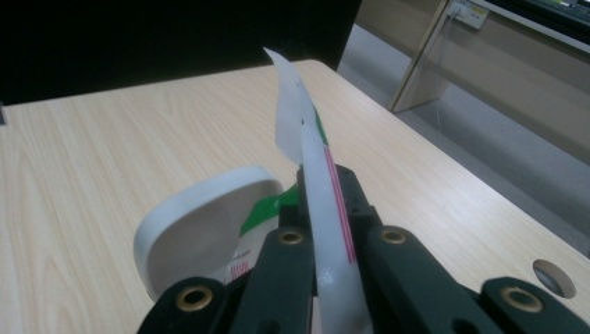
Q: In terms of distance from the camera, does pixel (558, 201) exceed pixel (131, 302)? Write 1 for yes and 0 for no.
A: 1
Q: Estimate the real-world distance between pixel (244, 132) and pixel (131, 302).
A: 0.8 feet
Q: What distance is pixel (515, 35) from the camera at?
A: 4.2 feet
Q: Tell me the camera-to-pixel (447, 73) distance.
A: 5.1 feet
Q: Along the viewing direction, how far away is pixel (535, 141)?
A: 6.6 feet
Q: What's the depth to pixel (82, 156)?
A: 1.1 feet
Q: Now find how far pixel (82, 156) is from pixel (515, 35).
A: 5.3 feet
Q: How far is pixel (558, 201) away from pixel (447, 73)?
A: 3.0 feet
